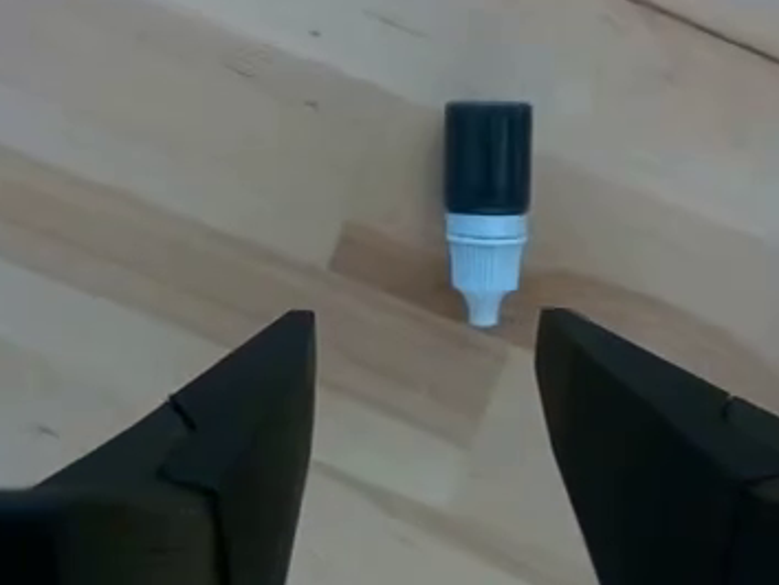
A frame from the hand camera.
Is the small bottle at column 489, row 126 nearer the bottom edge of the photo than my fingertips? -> No
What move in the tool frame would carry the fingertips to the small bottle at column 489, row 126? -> Right: 0.5 in, up: 0.9 in, forward: 2.1 in
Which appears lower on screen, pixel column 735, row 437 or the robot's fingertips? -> Pixel column 735, row 437
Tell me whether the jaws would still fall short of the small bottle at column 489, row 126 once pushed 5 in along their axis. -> No
